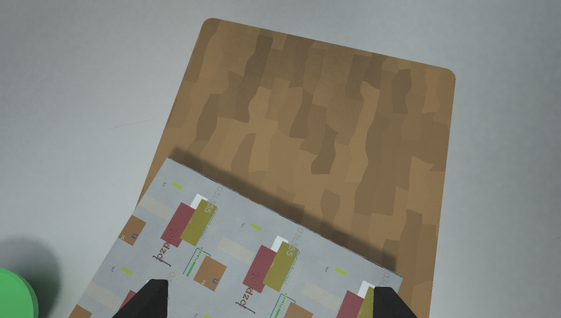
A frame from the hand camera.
Which is nearer to the fingertips of the gripper, pixel 40,32 or the book seen at 229,258? Tell me briefly.
Looks like the book seen at 229,258.
What depth would a depth sensor at the camera report for pixel 243,30? Answer in a sentence.
Its depth is about 28.8 centimetres.
What is the lateral distance, with direction, from the gripper tips to pixel 423,177? Tell me briefly.
13.3 centimetres to the right or so.
For pointing straight at pixel 423,177, is the needed shift up or down in the camera frame? Tell me briefly.
Up, as the camera sees it.
